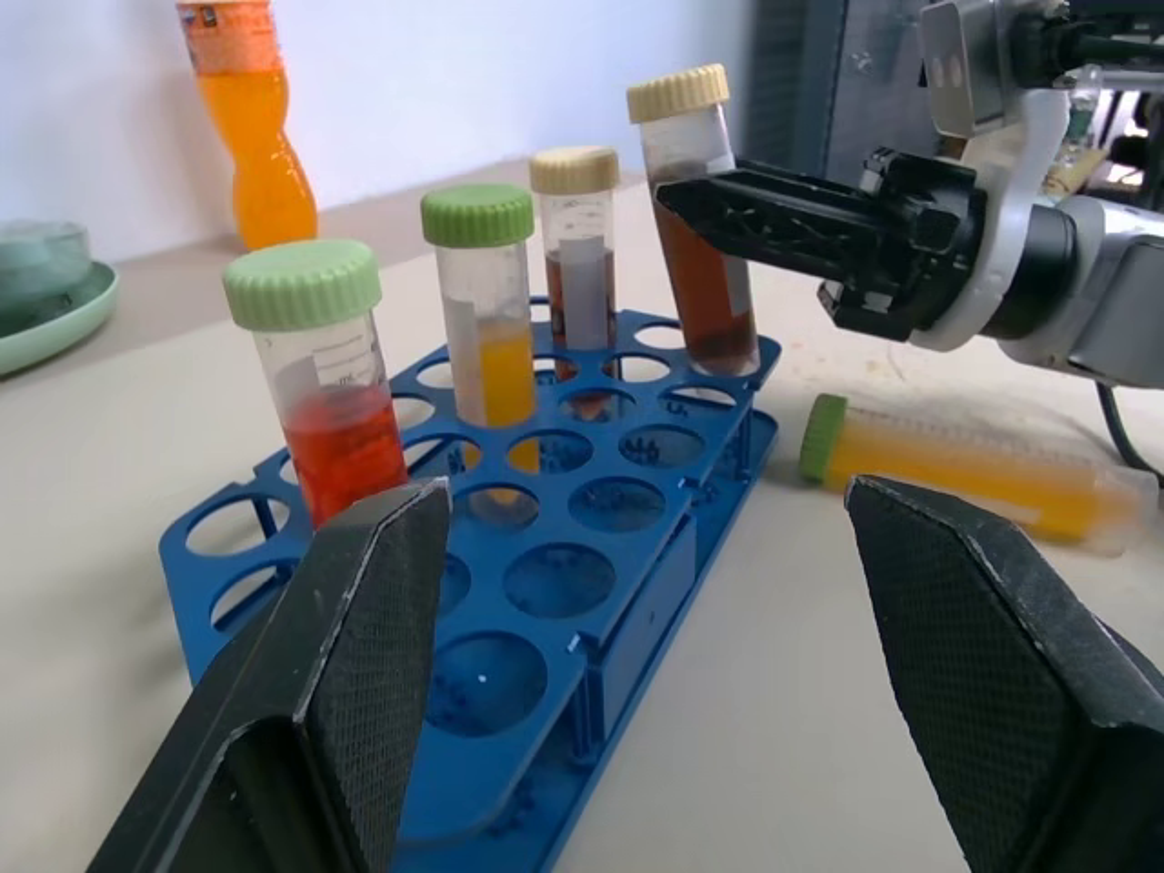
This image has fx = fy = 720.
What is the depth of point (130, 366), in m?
0.406
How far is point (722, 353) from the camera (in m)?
0.266
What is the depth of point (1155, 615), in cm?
22.3
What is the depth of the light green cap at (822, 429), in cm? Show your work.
Physical span ~ 3.5 cm
Endpoints: (806, 479), (834, 394)
Span in pixels = sqrt((834 - 806)**2 + (479 - 394)**2) = 89 px
Depth = focal length * physical span / span in pixels = 720 * 3.5 / 89 = 28.3 cm
